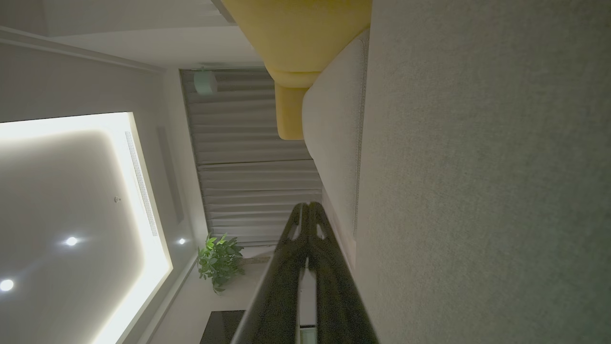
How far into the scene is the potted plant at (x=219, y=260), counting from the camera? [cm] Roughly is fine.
344
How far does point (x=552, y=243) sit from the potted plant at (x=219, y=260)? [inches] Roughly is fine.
148
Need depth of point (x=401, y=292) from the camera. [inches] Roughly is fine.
9
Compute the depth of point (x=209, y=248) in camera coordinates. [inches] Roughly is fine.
140
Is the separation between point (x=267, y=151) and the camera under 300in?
yes
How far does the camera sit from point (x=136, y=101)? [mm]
2796
